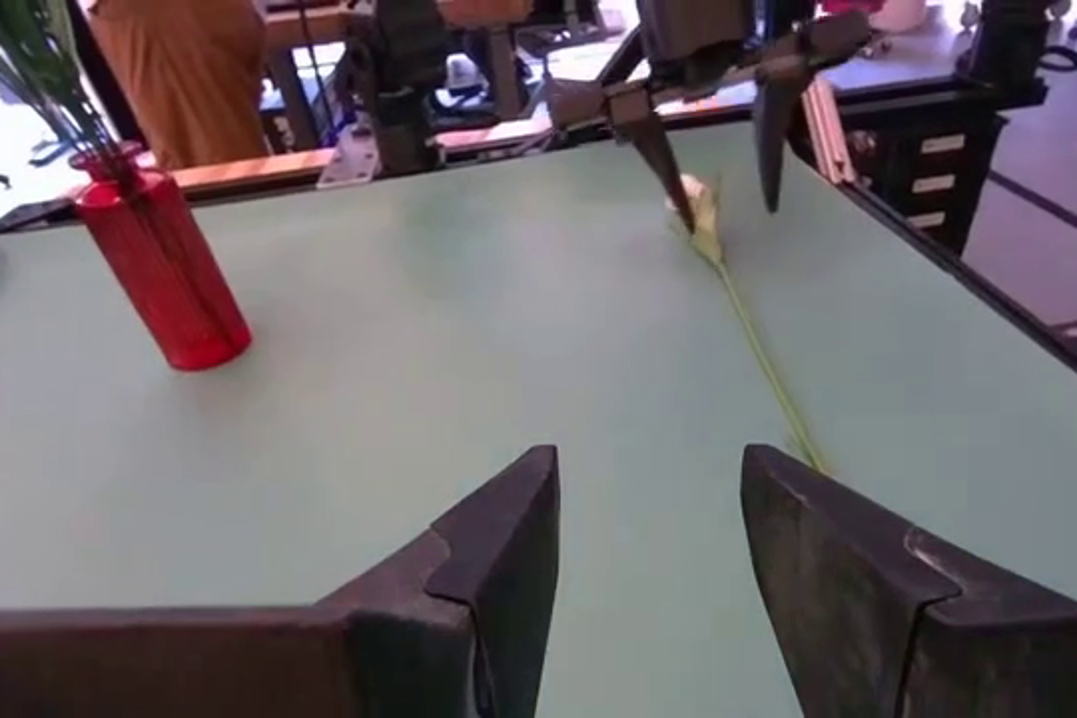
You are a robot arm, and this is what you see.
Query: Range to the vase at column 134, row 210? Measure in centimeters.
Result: about 34.9cm
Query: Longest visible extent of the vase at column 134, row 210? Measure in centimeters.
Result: about 13.1cm
